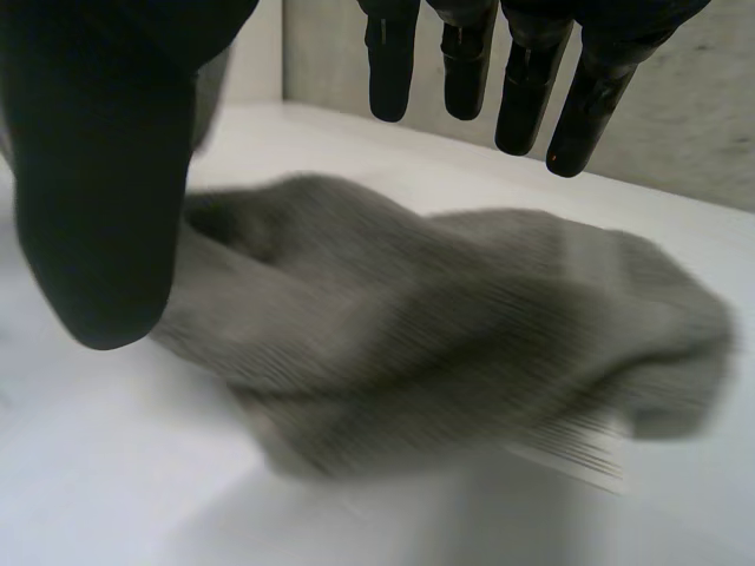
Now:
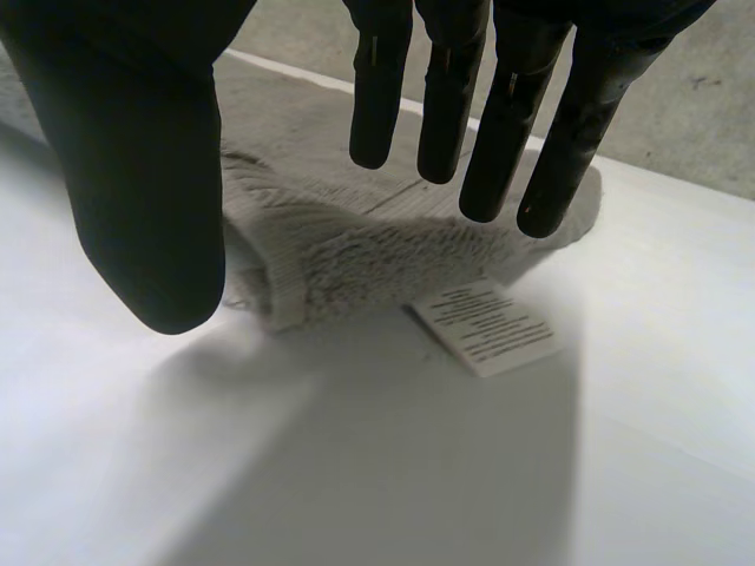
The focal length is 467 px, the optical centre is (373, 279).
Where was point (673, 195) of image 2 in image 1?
out of view
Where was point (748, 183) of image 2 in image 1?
out of view
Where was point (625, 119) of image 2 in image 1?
out of view
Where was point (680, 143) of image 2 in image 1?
out of view
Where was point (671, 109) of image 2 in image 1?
out of view
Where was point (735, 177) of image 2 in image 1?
out of view
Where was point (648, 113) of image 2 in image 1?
out of view
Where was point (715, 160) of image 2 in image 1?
out of view
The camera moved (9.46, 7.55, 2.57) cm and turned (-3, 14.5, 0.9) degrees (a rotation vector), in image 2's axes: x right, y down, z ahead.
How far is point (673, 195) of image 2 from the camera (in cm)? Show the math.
In image 1: out of view, so can't triangulate
Estimated depth ~ 49.2 cm
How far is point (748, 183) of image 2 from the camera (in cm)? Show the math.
In image 1: out of view, so can't triangulate
Estimated depth ~ 53.9 cm
